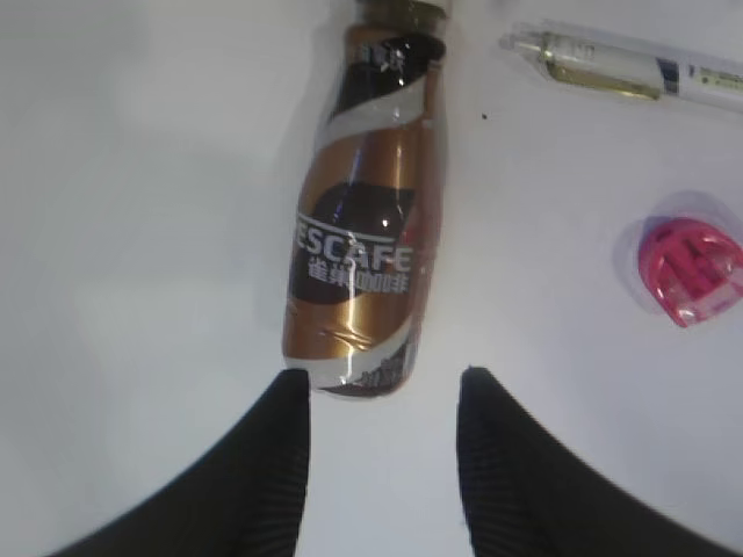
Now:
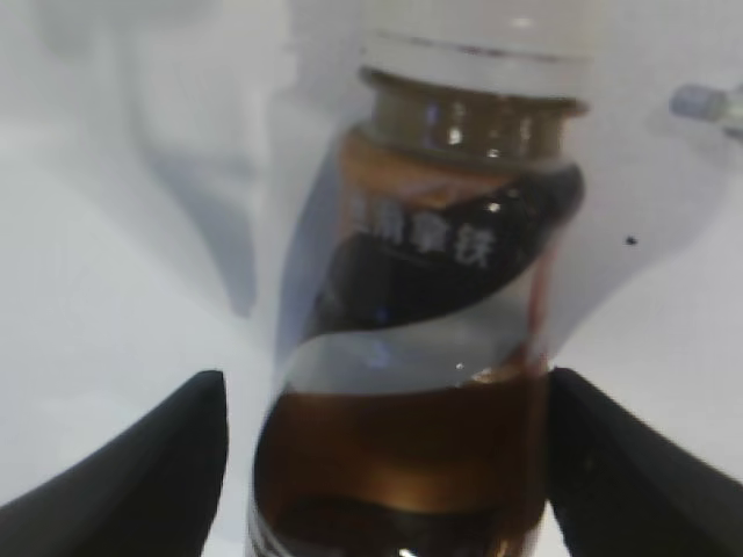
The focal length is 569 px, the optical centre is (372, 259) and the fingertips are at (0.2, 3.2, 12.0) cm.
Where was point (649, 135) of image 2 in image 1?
[490, 60]
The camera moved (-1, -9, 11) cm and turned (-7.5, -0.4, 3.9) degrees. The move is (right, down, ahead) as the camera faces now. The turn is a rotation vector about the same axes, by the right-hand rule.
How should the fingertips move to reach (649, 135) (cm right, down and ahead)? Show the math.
Same point in image 1: (490, 60)
Lens distortion: small
Without the rotation = (490, 60) rotated by (7.5, 0.4, -3.9) degrees = (484, -37)
Parallax in y = -37 - 135 = -172 px
Pixels from centre = -37 - 259 = -296 px
Depth = (focal length · move down - pixels from centre · move ahead) / parallax = (569 · (-9) - (-296) · 11) / (-172) = (-5121 - (-3256)) / (-172) = -1865 / (-172) = 10.8 cm
Right of the camera = (x - centre x) · depth / focal length = (649 - 372) · 10.8 / 569 = 5.3 cm
Down from the camera = (y - centre y) · depth / focal length = (135 - 259) · 10.8 / 569 = -2.4 cm
From the fingertips = (right, down, depth) - fingertips = (5.3, -2.4, 10.8) - (0.2, 3.2, 12.0) = (5.1, -5.6, -1.2) cm
Would closing now pinch that exact spot? no
